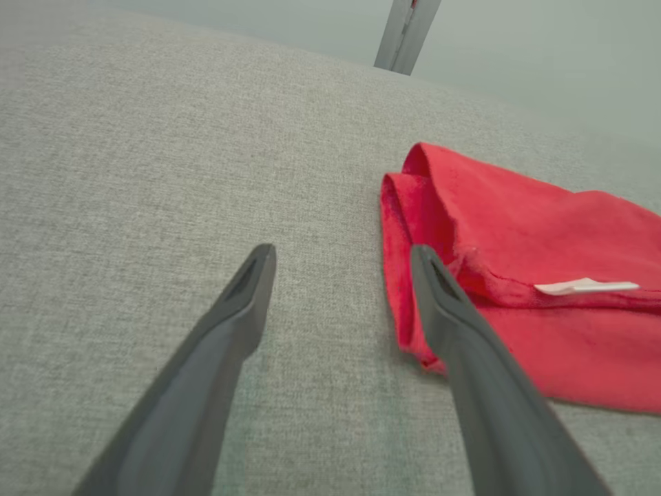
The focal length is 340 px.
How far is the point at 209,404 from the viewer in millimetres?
64

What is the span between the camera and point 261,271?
0.090 meters

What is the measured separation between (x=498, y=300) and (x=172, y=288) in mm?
142

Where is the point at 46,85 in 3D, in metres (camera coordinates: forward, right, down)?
(0.189, -0.168, -0.096)

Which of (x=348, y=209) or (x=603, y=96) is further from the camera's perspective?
(x=603, y=96)

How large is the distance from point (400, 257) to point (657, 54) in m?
0.823

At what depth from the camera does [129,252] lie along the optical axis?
0.136 m

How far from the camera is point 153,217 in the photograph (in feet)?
0.488

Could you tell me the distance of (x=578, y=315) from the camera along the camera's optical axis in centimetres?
15.7

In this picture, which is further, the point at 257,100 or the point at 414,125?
the point at 414,125

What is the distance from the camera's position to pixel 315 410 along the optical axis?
120mm

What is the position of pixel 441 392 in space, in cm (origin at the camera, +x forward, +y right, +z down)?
(13.3, 4.4, 5.7)

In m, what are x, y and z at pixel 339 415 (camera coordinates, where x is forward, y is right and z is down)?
(0.120, 0.004, 0.059)

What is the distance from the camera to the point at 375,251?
0.167m

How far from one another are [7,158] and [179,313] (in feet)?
0.385

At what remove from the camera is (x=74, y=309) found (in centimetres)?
11.9

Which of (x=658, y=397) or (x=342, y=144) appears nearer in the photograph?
(x=658, y=397)

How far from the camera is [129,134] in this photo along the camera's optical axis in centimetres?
17.7

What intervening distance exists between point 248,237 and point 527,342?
0.133 m

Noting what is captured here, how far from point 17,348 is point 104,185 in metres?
0.076

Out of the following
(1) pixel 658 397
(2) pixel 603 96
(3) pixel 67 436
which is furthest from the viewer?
(2) pixel 603 96

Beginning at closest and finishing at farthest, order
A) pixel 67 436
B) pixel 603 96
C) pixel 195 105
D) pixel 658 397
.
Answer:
1. pixel 67 436
2. pixel 658 397
3. pixel 195 105
4. pixel 603 96

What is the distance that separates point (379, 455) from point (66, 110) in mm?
228
